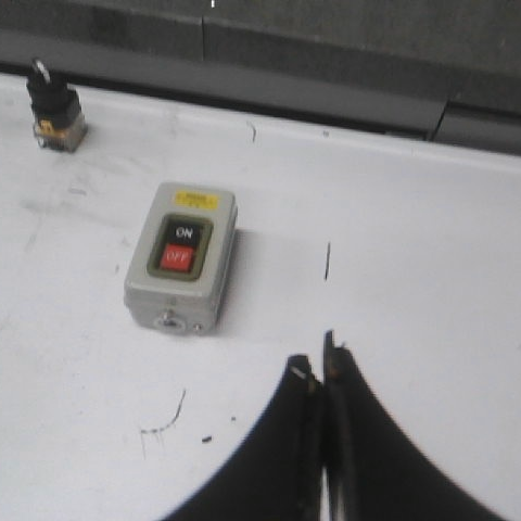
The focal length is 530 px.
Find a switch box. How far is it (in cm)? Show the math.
Pixel: (178, 268)
Edges: (163, 330), (196, 186)
Apparent size = √((196 - 163)² + (330 - 186)²) = 148 px
Physical size ≈ 10.3 cm
Distance = focal length · physical size / apparent size = 530 · 10.3 / 148 = 36.9 cm
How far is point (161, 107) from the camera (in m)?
0.50
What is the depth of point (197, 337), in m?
0.37
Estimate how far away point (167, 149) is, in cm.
47.3
